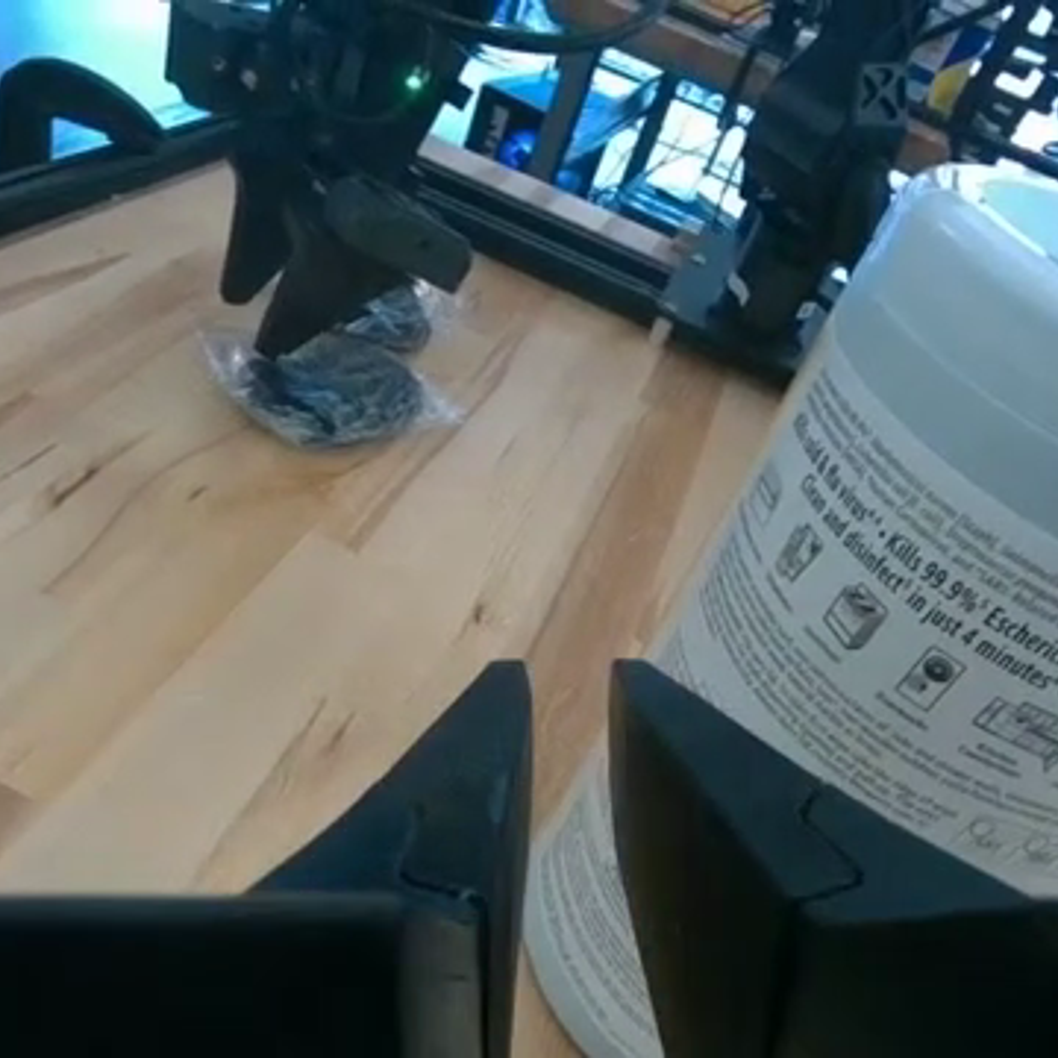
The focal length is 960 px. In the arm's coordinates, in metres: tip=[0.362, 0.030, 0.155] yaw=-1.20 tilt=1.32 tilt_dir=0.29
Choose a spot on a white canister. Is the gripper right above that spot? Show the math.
White canister: pixel (1021, 559)
Where the gripper would land: below the image
Offset right in the image ~ 0.067 m
Offset up in the image ~ 0.033 m
Image right, in the arm's axes = (cos(yaw), sin(yaw)) = (cos(-1.20), sin(-1.20)) = (0.362, -0.932)
Image up, in the arm's axes = (-sin(yaw), cos(yaw)) = (0.932, 0.362)
Move = offset right * image right + offset up * image up = 0.067 * (0.362, -0.932) + 0.033 * (0.932, 0.362) = (0.055, -0.050) m
Target = tip + move = (0.362, 0.030) + (0.055, -0.050) = (0.417, -0.020) m
Length of the move = sqrt(0.055**2 + (-0.050)**2) = 0.074 m
Lined up (within 0.02 m)? 0.074 >= 0.02, so no
